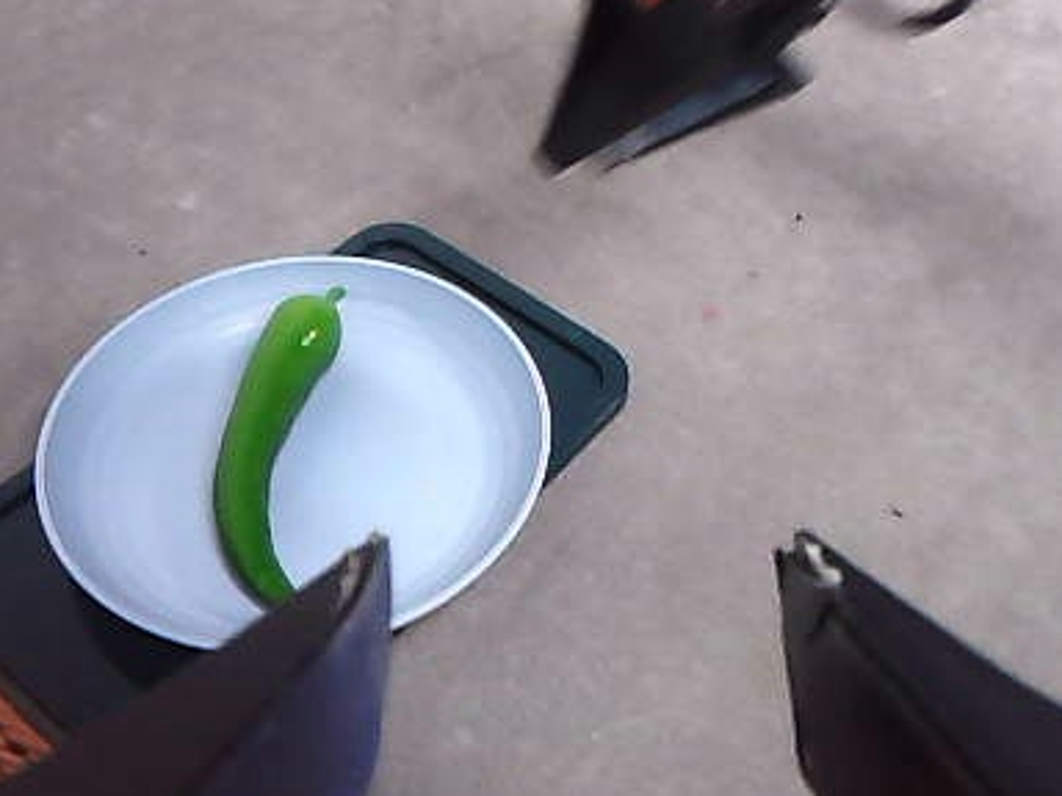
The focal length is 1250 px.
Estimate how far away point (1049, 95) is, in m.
0.751
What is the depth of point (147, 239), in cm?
62.1
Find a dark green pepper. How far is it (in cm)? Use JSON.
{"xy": [302, 335], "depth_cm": 54.6}
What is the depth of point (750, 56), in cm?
38.6
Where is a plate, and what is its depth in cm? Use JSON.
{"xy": [418, 440], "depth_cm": 54.1}
